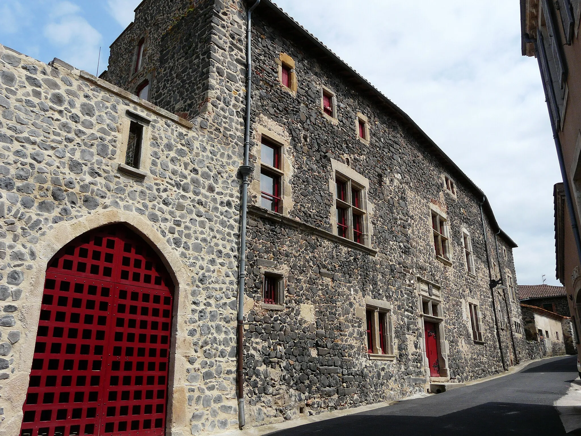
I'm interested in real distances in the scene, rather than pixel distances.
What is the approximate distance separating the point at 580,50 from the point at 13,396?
24.5 ft

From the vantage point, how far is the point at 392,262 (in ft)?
38.8

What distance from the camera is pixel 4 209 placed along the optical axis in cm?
508

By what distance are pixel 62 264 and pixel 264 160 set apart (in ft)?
14.5

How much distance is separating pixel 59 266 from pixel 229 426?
343cm

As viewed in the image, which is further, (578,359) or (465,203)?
(465,203)

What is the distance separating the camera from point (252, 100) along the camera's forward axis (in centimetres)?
881

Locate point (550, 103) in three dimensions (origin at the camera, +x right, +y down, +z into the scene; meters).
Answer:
(4.58, -2.01, 7.79)

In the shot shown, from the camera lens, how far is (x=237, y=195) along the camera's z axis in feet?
25.8

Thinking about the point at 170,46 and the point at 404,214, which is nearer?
the point at 170,46

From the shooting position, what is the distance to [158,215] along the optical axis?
661 cm

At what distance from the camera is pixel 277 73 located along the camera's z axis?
9586 mm

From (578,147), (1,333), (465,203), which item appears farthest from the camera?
(465,203)

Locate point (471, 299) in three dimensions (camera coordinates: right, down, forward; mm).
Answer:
(6899, 3090, 16859)

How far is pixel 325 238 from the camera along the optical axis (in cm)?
964

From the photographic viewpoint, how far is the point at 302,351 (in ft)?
27.3

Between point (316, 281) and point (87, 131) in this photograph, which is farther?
point (316, 281)

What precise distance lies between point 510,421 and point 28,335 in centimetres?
673

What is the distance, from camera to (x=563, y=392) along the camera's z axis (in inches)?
394

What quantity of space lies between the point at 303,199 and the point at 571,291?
716 centimetres

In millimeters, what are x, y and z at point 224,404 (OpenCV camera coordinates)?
(-1009, 2834, 6734)

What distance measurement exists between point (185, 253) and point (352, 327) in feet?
15.0

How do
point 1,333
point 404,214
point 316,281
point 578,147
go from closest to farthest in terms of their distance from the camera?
point 1,333 < point 578,147 < point 316,281 < point 404,214
